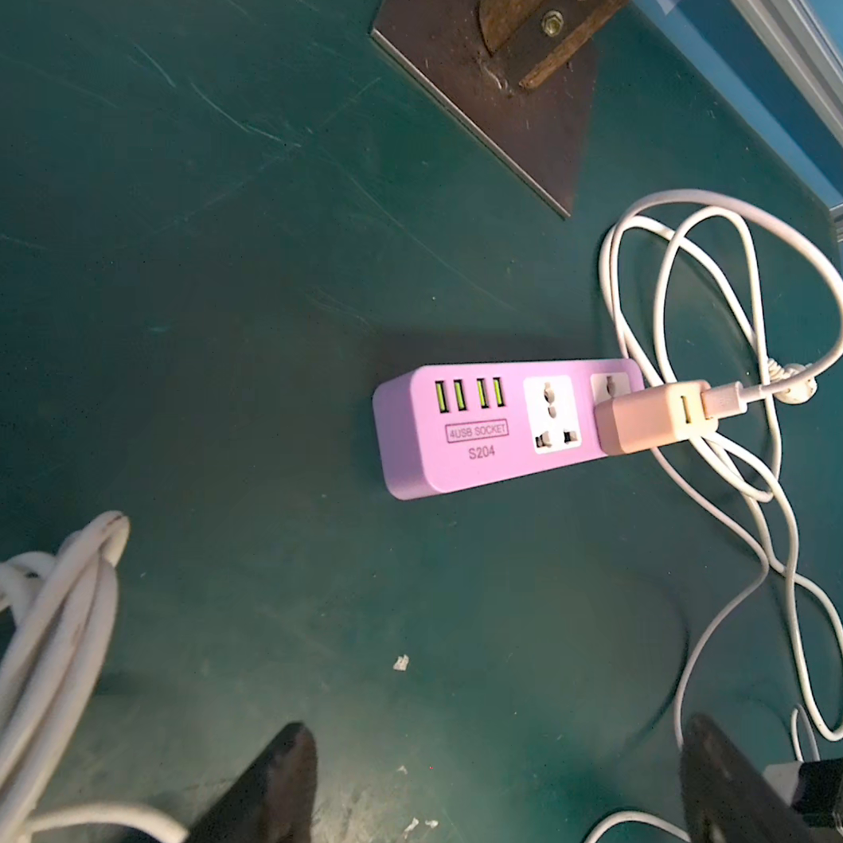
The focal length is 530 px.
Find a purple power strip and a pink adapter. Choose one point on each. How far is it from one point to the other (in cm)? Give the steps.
Purple power strip: pixel (489, 434), depth ~ 22.7 cm
Pink adapter: pixel (647, 418), depth ~ 24.8 cm
Gap across the image ~ 7.3 cm
Depth gap = 24.8 - 22.7 = 2.1 cm
Straight-line distance = sqrt(gap across the image**2 + depth gap**2) = sqrt(7.3**2 + 2.1**2) = 7.6 cm
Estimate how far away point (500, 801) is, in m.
0.239
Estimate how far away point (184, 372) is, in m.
0.183
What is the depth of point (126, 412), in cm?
17.1
